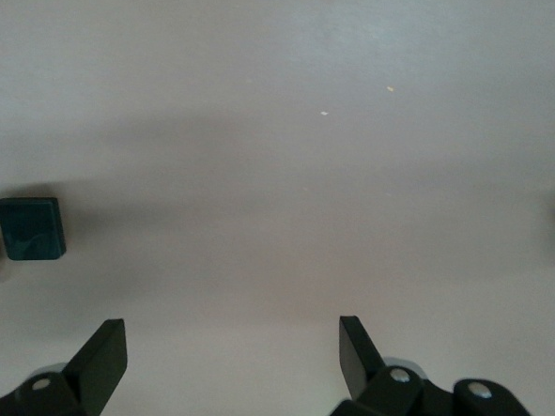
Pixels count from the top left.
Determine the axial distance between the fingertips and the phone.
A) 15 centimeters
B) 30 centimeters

B

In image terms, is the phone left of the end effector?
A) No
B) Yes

B

